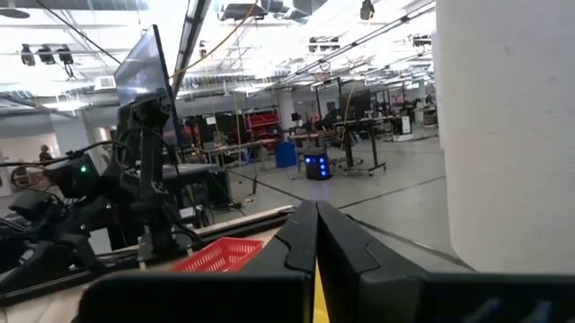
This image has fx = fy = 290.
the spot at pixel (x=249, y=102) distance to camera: 520.2 centimeters
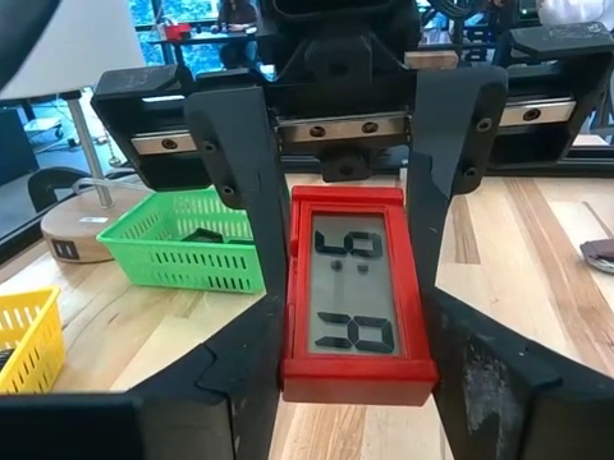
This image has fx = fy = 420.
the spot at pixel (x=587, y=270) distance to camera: 35.6 centimeters
